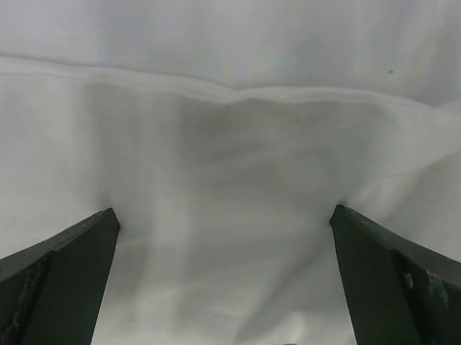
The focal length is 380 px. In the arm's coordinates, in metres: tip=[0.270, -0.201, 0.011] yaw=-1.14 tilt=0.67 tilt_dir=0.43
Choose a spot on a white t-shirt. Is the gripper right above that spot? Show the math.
White t-shirt: at (222, 54)
Spot straight below the gripper: (223, 219)
Gap right in the picture: about 0.001 m
Gap up in the picture: about 0.061 m
Picture right, in the arm's axes = (cos(yaw), sin(yaw)) = (cos(-1.14), sin(-1.14)) = (0.418, -0.909)
Picture up, in the arm's axes = (-sin(yaw), cos(yaw)) = (0.909, 0.418)
Move = gap right * picture right + gap up * picture up = 0.001 * (0.418, -0.909) + 0.061 * (0.909, 0.418) = (0.056, 0.025) m
Goal = tip + move = (0.270, -0.201) + (0.056, 0.025) = (0.326, -0.176) m
Distance to move = sqrt(0.056^2 + 0.025^2) = 0.061 m
Lined up (within 0.02 m)? 0.061 >= 0.02, so no
